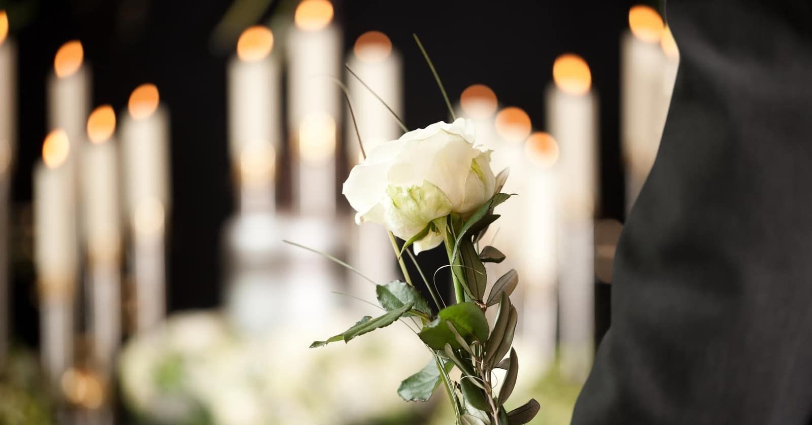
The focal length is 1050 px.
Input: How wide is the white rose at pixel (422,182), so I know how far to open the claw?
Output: I'd estimate 7.3 cm.
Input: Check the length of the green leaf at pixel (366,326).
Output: around 5.5 cm
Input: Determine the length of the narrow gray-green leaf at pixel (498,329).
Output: Roughly 3.6 cm.
